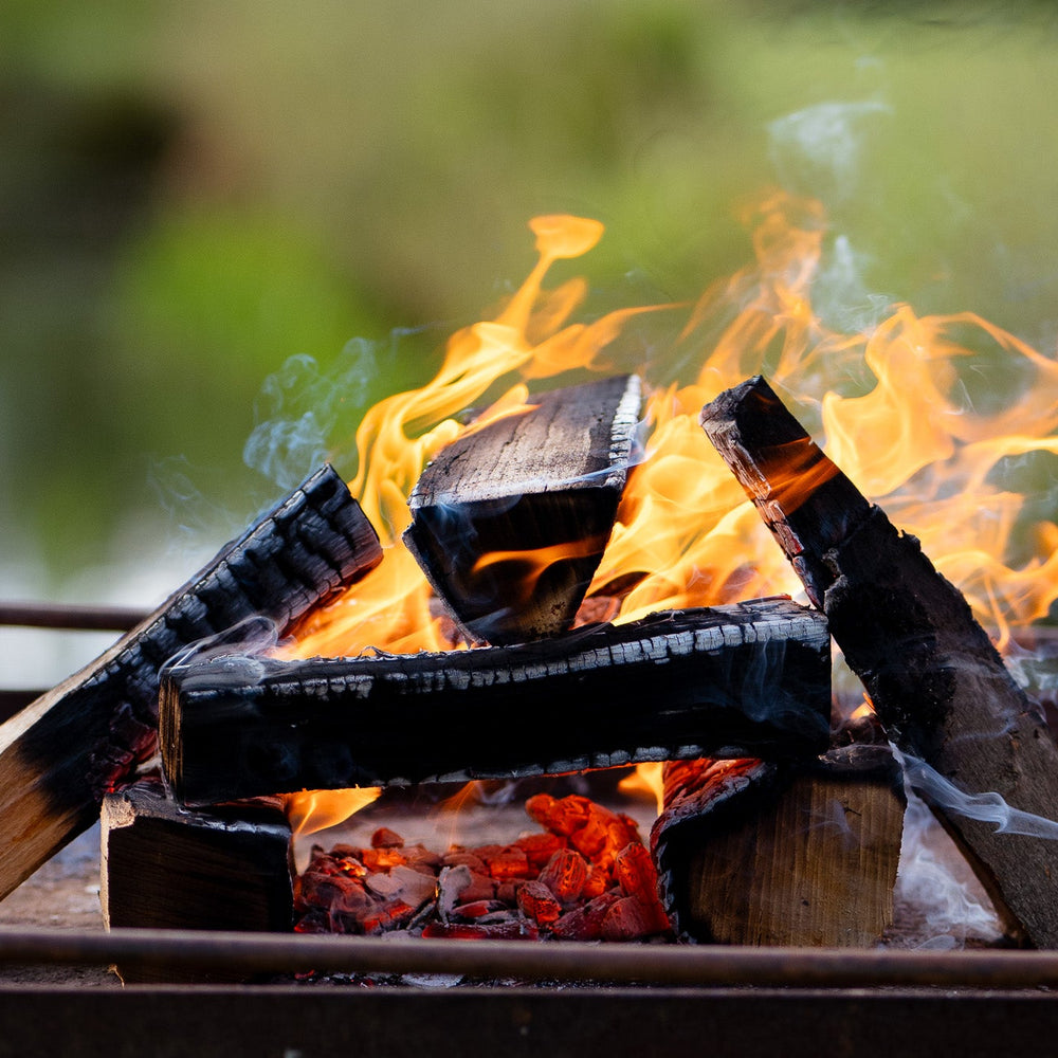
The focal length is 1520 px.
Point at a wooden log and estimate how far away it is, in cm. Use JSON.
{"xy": [504, 704], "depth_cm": 70.2}
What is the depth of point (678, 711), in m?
0.70
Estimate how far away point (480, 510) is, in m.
0.70
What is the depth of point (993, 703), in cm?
72.9
